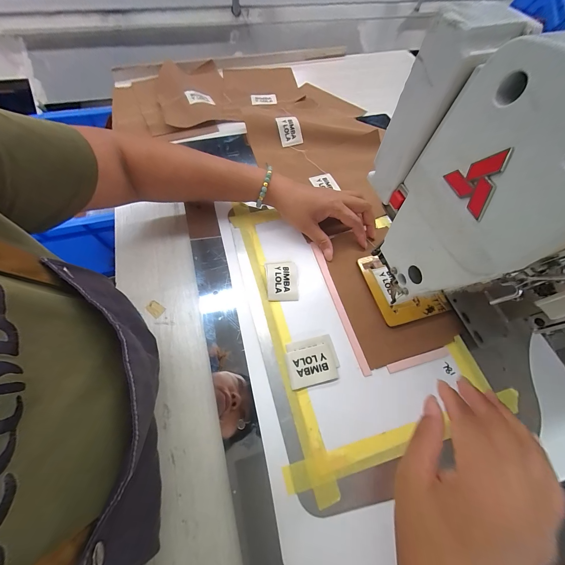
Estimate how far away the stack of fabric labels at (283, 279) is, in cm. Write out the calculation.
Endpoints: (281, 261), (281, 301)
Actual span ≈ 5.5 cm
Span in the image = 301 - 261 = 40 px
Focal length ≈ 240 px
Distance from the camera = focal length * actual span / span in the image = 240 * 5.5 / 40 = 33.0 cm
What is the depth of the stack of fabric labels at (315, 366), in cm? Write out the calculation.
Endpoints: (287, 369), (337, 358)
Actual span ≈ 6.1 cm
Span in the image = sqrt((337 - 287)^2 + (369 - 358)^2) = 51 px
Distance from the camera = focal length * actual span / span in the image = 240 * 6.1 / 51 = 28.7 cm
